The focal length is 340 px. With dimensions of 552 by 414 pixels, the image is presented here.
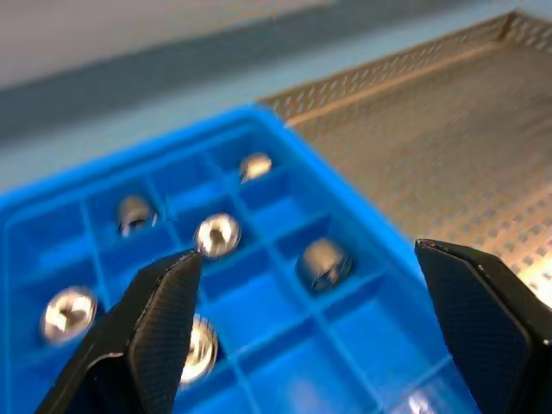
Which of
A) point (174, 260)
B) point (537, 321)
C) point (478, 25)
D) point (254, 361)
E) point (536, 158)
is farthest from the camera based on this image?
point (478, 25)

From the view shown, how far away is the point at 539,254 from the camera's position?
0.26 m

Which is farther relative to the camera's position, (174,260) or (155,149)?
(155,149)

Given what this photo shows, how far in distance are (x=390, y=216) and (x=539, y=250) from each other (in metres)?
0.12

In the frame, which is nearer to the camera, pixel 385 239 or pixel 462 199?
pixel 385 239

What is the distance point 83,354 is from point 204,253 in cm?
17.6

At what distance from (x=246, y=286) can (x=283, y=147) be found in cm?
11.4

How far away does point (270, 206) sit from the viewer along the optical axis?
284 mm

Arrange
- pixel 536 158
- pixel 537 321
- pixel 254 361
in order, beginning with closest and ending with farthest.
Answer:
pixel 537 321 → pixel 254 361 → pixel 536 158

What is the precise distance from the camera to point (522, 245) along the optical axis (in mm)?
270

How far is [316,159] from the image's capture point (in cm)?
25.4

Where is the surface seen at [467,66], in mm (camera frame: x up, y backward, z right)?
(194, -453, 257)

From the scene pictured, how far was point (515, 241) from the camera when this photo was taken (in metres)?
0.27

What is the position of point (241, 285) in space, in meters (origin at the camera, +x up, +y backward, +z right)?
(-0.052, -0.232, -0.024)

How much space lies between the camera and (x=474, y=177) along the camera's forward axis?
0.32 m

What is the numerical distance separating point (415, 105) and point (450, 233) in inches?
7.41

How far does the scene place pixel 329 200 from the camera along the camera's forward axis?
23.9cm

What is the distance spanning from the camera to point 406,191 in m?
0.31

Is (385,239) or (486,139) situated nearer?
(385,239)

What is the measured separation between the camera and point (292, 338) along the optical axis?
200 millimetres

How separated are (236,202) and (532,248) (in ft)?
0.78

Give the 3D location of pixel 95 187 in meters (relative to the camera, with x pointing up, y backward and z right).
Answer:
(0.017, -0.249, -0.134)
